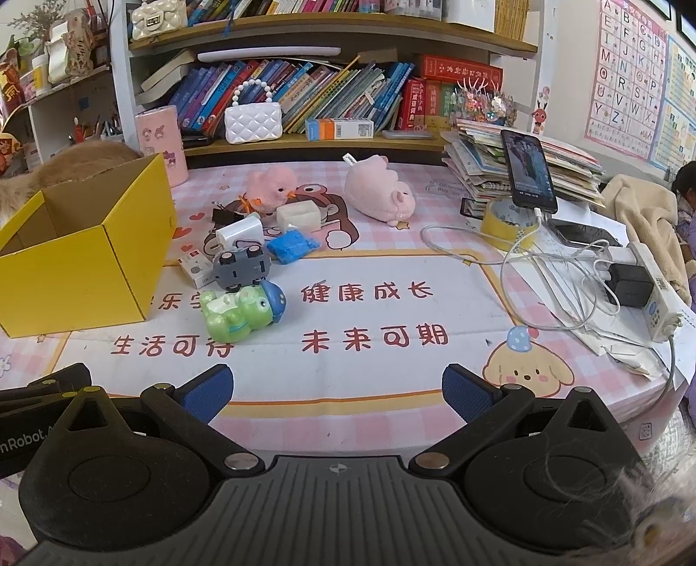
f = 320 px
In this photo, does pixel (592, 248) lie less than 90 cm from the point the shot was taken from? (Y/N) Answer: Y.
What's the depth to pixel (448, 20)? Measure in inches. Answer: 18.0
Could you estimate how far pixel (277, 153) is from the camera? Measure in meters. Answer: 0.671
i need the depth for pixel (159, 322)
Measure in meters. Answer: 0.302
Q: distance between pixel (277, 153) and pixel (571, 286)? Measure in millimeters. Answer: 622
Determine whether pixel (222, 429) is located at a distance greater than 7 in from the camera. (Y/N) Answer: Y.
